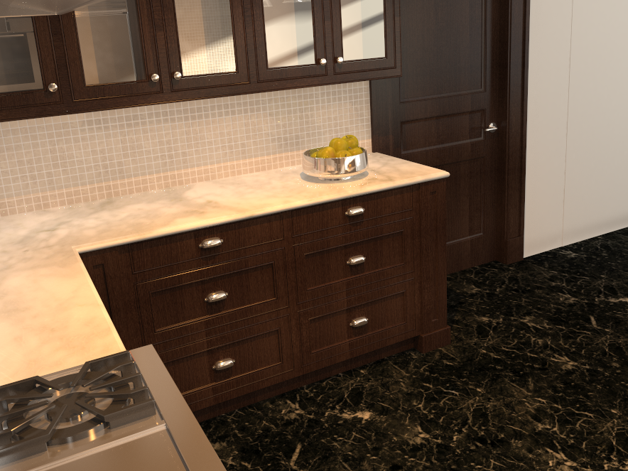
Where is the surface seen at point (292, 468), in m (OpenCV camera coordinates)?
(-0.08, 0.88, 2.45)

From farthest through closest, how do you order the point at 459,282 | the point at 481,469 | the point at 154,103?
the point at 459,282 → the point at 154,103 → the point at 481,469

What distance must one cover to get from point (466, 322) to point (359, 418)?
1023 millimetres

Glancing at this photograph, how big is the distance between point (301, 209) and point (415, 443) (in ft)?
3.41

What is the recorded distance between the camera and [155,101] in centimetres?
255

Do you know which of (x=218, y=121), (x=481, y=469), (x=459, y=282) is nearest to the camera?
(x=481, y=469)

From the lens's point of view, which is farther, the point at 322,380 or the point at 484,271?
the point at 484,271

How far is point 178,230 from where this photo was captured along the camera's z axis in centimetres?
240

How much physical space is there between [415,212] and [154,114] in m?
1.29

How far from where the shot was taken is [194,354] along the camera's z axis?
2610 millimetres

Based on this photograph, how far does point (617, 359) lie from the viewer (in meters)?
3.01

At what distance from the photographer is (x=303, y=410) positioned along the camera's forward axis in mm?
2789

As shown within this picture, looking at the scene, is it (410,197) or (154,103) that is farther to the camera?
(410,197)

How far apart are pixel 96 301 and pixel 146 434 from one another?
0.68 meters

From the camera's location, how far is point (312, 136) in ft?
10.7

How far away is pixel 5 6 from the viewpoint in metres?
1.17

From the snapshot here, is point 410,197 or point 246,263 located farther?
point 410,197

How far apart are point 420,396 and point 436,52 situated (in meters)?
1.95

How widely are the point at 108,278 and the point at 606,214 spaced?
144 inches

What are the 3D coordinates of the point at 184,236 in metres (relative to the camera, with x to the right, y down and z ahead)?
(-0.50, 0.00, 2.44)

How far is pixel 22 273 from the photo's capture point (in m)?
2.02

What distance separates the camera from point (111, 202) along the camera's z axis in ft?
9.12

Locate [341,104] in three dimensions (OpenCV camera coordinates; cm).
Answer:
(15, -70, 329)
